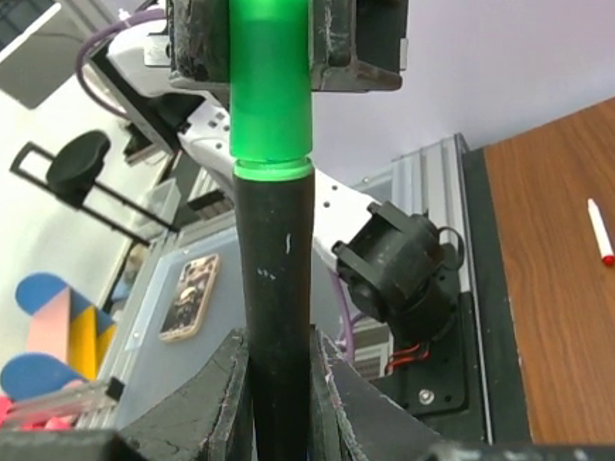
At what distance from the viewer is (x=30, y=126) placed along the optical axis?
2.537m

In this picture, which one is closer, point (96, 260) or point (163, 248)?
point (163, 248)

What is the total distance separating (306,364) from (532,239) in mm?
507

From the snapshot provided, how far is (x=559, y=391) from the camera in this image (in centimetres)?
44.9

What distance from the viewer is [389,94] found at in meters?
0.720

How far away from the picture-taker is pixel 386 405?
0.087 metres

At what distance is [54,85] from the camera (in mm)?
1076

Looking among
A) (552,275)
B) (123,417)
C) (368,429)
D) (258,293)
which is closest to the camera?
(368,429)

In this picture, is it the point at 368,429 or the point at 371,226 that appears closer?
the point at 368,429

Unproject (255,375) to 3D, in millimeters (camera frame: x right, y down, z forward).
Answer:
(-11, 31, 116)

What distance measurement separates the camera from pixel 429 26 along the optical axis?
0.660 m

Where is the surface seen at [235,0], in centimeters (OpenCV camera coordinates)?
(-1.1, -3.6, 8.9)

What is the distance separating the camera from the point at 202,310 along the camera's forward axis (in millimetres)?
790

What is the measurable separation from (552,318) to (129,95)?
425 millimetres

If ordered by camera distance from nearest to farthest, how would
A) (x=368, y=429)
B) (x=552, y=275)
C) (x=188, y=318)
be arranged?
1. (x=368, y=429)
2. (x=552, y=275)
3. (x=188, y=318)

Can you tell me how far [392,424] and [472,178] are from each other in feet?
2.109

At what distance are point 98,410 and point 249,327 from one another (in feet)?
2.484

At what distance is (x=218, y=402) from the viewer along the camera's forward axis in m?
0.088

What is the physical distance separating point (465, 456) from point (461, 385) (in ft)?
1.597

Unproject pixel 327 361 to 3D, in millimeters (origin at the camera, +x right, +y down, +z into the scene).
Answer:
(4, 26, 109)

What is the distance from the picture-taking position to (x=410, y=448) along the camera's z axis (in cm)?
3.6

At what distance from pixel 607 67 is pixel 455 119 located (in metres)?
0.176

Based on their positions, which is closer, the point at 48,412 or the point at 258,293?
the point at 258,293
